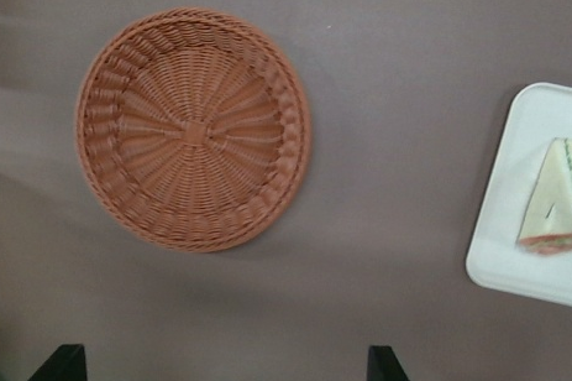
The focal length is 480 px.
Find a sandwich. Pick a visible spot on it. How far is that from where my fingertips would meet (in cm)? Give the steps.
Where the fingertips would meet: pixel (230, 353), depth ≈ 16.3 cm
Sandwich: pixel (567, 198), depth ≈ 54.7 cm
Forward = object depth − fingertip depth = 54.7 − 16.3 = 38.4 cm
Right of the fingertips ≈ 35.8 cm
Down from the fingertips ≈ -5.3 cm
Distance = √(forward² + right² + down²) = √(38.4² + 35.8² + (-5.3)²) = 52.8 cm
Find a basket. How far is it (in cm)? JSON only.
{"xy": [193, 129], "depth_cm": 62.3}
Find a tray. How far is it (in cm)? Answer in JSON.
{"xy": [535, 255], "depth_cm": 62.0}
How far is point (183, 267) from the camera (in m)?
0.668
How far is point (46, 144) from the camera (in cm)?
65.6
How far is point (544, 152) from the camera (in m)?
0.599
